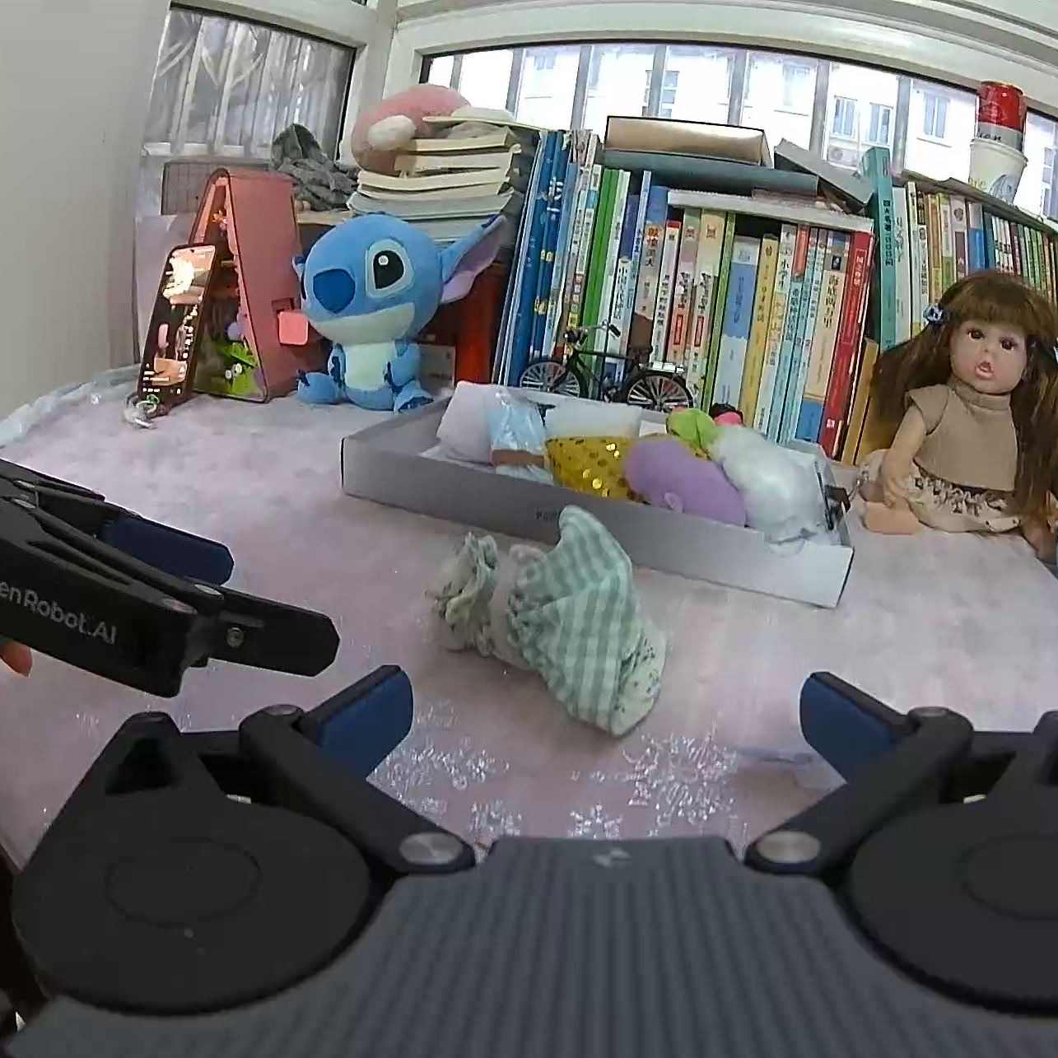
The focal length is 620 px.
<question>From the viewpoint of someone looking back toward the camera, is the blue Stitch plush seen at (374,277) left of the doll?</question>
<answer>no</answer>
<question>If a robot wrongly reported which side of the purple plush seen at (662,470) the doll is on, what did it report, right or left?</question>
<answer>left</answer>
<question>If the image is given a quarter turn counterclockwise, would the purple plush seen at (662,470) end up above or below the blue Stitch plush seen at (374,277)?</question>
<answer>above</answer>
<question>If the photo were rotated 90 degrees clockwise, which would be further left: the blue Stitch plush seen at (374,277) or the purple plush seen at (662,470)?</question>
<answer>the purple plush</answer>
